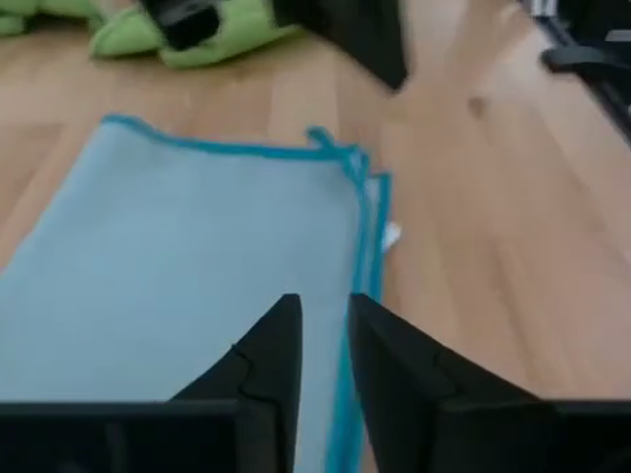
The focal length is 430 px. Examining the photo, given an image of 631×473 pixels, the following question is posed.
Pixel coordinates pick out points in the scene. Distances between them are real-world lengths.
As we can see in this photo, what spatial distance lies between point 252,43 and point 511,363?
0.290 m

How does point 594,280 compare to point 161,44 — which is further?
point 161,44

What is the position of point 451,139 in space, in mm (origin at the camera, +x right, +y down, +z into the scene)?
(88, -63, 287)

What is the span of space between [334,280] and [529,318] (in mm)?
90

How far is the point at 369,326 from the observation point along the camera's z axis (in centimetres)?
8.5

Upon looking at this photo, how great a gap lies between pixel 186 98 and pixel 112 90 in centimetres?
5.9

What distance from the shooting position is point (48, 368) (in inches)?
6.78

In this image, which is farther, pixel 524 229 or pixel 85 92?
pixel 85 92

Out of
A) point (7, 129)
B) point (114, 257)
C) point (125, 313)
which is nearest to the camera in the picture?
point (125, 313)

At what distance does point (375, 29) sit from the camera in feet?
0.622

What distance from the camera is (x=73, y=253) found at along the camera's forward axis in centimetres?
21.2

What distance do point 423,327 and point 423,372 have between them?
0.134 metres

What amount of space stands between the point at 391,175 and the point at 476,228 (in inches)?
2.25

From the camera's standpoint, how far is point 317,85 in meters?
0.325

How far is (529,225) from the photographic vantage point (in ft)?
0.784

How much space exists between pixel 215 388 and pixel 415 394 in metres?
0.029

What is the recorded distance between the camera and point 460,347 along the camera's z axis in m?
0.190

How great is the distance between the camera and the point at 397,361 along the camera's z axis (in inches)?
2.79

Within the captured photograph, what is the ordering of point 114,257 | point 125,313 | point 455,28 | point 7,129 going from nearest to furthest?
point 125,313, point 114,257, point 7,129, point 455,28

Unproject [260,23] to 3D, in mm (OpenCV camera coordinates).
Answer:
(-44, -170, 339)

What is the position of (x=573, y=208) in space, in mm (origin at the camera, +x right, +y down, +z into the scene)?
(144, -16, 250)

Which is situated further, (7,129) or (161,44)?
(161,44)

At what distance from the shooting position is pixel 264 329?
0.269 feet
